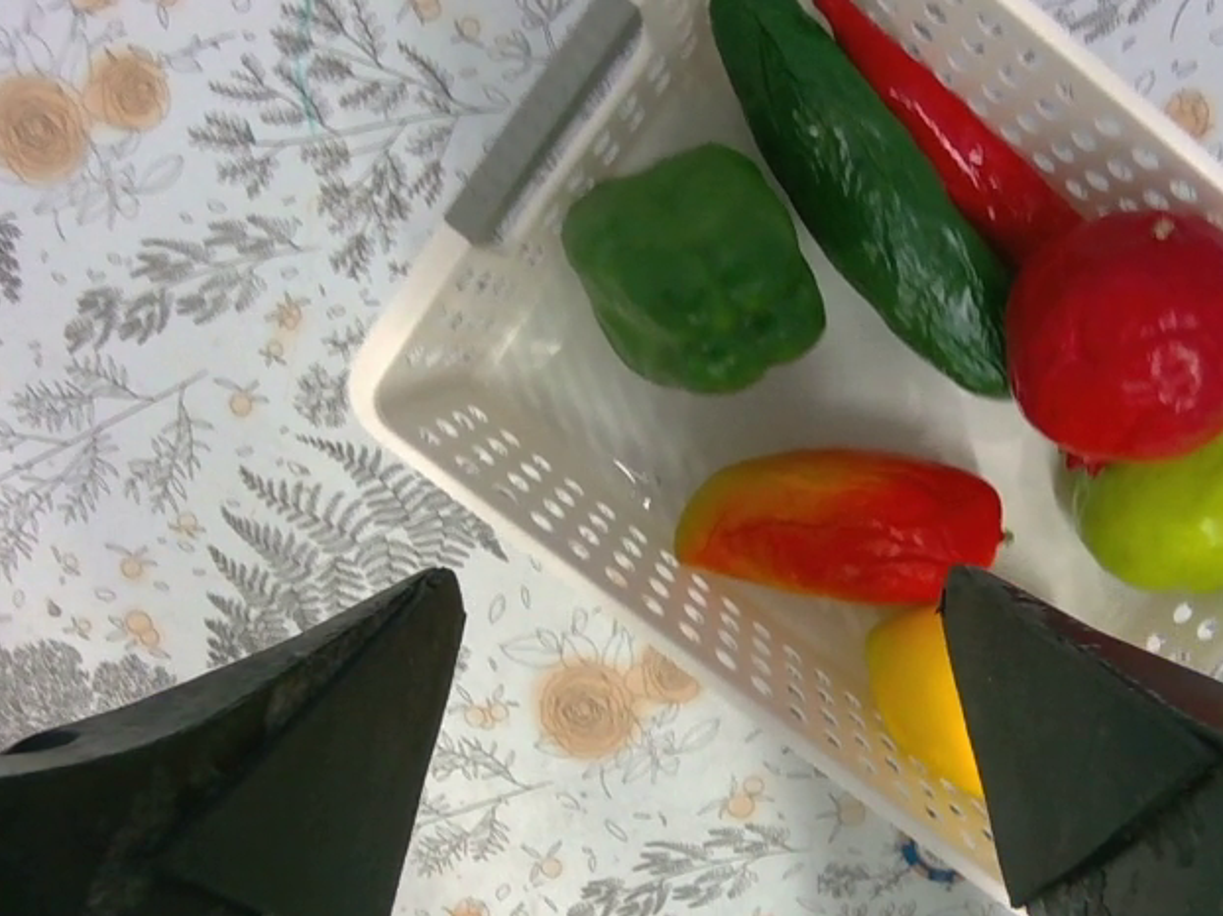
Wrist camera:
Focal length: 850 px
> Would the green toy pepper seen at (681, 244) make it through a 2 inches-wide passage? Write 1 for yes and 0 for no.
0
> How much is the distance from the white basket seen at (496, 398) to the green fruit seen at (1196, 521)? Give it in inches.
About 9.8 inches, straight-line.
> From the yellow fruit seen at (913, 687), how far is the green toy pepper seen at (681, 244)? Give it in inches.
Around 6.6 inches, point to point.
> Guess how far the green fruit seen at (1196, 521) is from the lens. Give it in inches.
Its depth is about 10.5 inches.
